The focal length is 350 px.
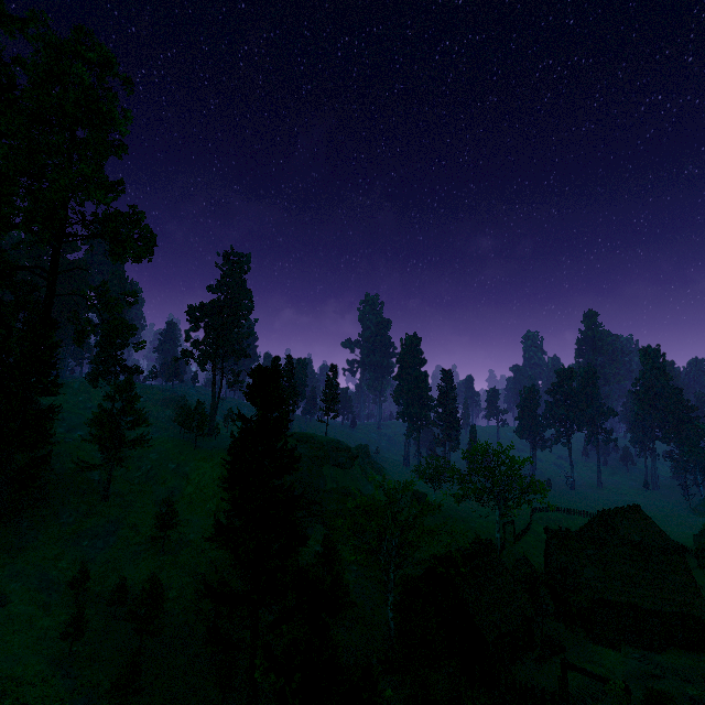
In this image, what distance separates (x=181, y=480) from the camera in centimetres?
5575

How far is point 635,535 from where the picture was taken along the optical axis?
174ft

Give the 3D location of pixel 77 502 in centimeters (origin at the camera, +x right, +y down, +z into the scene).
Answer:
(-3552, 1944, 4556)

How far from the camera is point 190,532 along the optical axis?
4534 cm

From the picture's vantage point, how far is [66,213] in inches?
1761

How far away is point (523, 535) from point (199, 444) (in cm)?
6041

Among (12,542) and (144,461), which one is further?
(144,461)

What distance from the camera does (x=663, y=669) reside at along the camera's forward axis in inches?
1169

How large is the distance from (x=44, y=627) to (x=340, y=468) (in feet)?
155

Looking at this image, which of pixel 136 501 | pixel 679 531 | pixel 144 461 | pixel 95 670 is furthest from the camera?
pixel 679 531

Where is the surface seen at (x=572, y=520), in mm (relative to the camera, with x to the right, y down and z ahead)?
(44459, 33985, 71312)

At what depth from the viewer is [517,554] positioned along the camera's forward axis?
5191 cm

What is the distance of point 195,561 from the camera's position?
133ft

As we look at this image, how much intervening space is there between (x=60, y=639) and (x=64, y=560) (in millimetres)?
12544

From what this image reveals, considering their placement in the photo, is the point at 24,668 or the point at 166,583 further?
the point at 166,583

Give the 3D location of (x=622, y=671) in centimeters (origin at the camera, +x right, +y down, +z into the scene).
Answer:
(2245, 2648, 2927)

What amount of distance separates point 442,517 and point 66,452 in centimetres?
6429

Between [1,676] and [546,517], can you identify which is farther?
[546,517]

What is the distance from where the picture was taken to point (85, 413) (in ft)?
251

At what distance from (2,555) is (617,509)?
81177mm

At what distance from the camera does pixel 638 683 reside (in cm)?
2794

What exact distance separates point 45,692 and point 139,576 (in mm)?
13853

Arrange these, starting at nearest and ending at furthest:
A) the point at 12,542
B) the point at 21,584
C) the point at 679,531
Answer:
the point at 21,584
the point at 12,542
the point at 679,531
